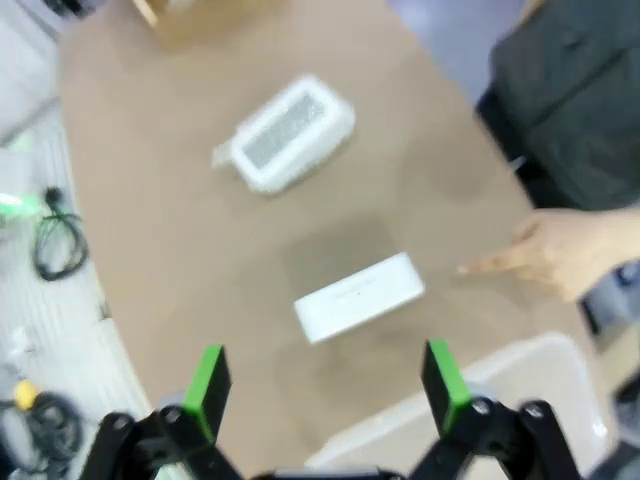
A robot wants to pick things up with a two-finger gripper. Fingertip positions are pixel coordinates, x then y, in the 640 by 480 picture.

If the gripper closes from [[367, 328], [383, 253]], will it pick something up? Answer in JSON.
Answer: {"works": true}

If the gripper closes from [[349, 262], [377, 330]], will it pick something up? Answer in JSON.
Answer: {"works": true}

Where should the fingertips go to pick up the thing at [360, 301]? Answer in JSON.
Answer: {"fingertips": [[345, 270], [370, 327]]}

